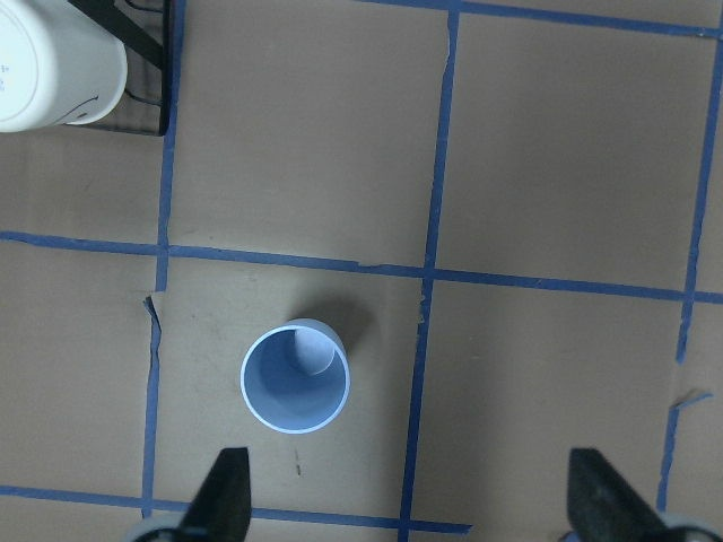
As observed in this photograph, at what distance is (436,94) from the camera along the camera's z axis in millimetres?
464

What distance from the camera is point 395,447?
0.49 metres

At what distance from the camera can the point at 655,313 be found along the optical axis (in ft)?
1.58

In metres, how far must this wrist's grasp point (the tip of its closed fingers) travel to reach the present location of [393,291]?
0.32

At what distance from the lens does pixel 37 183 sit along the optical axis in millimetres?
464

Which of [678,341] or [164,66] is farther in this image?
[678,341]

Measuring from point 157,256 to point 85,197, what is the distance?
0.270 ft

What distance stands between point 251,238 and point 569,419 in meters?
0.34

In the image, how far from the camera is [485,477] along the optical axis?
1.605 feet

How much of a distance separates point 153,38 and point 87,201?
0.15m

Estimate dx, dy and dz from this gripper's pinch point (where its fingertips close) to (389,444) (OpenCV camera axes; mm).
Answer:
(10, 102, 326)

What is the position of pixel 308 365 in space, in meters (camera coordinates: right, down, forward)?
(-0.051, 0.084, 0.477)

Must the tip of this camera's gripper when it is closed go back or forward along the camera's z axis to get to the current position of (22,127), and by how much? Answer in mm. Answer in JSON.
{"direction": "forward", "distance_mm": 164}

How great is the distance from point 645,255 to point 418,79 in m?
0.26

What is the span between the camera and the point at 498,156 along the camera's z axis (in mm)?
469

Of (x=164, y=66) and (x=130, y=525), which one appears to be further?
(x=130, y=525)

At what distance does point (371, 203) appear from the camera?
18.52 inches

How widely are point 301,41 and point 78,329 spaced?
1.069 ft

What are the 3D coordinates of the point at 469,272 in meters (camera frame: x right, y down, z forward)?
(0.095, 0.000, 0.476)

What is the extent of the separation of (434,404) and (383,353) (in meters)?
0.07

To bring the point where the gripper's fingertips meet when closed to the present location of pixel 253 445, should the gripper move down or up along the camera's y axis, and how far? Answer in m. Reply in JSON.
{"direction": "down", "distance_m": 0.102}

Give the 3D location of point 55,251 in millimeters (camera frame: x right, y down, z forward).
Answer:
(-276, -20, 468)

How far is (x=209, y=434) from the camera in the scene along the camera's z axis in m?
0.48

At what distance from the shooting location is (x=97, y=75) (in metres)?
0.36
